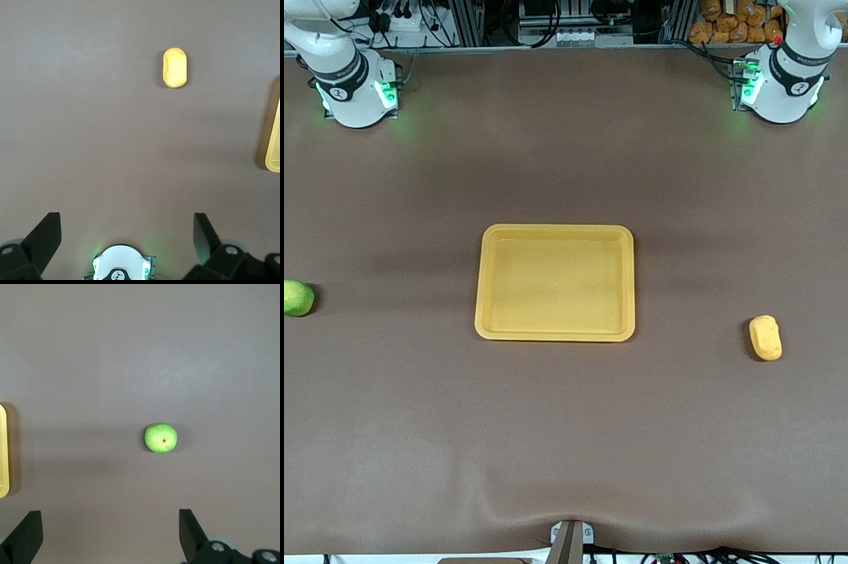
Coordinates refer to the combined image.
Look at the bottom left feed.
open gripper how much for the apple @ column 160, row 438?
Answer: I'd estimate 3.1 inches.
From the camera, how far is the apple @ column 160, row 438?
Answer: 21.5 inches from the camera.
